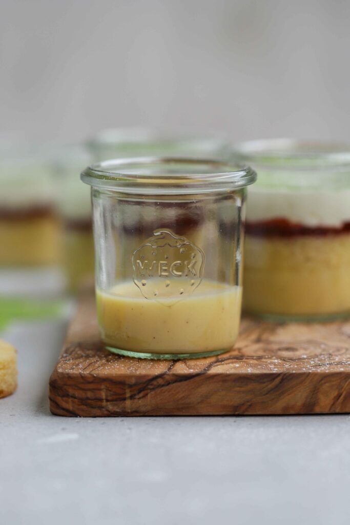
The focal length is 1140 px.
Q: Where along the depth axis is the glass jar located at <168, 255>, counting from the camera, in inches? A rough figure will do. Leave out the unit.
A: 18
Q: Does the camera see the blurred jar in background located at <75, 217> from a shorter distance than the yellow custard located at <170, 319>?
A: No.
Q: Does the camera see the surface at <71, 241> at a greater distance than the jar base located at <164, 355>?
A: Yes.
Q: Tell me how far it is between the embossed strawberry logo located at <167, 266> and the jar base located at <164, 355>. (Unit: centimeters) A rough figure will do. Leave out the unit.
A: 4
